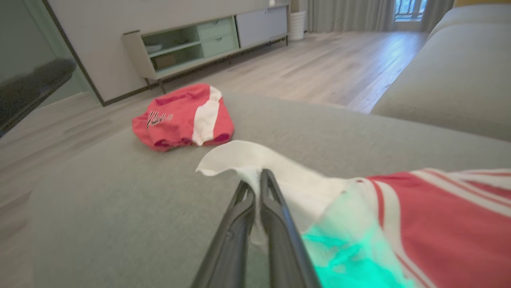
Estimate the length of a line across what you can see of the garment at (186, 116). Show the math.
Physical size ≈ 17.2 cm
Opposite edges: (132, 123), (227, 111)
Apparent size = √((227 − 132)² + (123 − 111)²) = 96 px
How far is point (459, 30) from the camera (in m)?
0.791
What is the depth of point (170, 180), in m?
0.254
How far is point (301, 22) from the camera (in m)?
2.786
